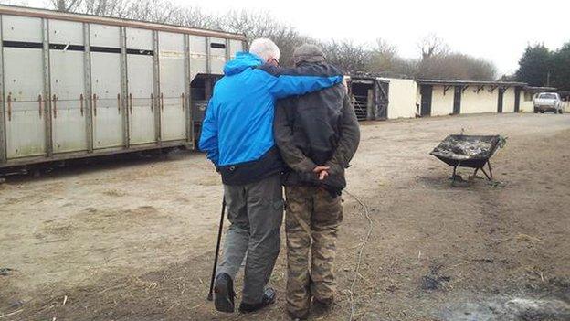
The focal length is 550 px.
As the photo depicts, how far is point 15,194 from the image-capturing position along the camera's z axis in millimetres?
9094

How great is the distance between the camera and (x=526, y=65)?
181 feet

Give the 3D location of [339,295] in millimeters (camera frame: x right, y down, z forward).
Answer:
(429, 1068, 4320)

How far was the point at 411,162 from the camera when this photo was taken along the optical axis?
12.5 m

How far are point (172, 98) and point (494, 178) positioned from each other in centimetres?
725

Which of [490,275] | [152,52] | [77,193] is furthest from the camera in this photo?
[152,52]

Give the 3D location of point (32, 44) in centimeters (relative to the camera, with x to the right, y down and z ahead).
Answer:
(-460, -211, 997)

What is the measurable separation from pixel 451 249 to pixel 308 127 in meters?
2.61

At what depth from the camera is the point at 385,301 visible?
167 inches

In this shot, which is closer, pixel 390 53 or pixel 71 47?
pixel 71 47

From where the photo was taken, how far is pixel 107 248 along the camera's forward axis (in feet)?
19.1

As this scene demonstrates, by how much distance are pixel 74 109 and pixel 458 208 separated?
24.4ft

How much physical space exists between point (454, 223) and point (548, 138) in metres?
13.2

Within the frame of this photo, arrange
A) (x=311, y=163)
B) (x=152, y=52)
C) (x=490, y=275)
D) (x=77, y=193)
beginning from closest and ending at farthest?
1. (x=311, y=163)
2. (x=490, y=275)
3. (x=77, y=193)
4. (x=152, y=52)

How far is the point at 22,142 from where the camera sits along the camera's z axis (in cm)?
1005

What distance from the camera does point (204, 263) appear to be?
5.20 meters

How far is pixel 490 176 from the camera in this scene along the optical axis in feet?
32.0

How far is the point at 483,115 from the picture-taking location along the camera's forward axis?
124 ft

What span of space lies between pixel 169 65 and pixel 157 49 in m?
0.47

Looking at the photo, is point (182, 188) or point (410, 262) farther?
point (182, 188)

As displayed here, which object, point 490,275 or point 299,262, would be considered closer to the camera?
point 299,262

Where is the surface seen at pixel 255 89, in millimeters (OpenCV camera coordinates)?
(-208, -499, 3826)

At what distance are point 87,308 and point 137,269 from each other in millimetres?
939
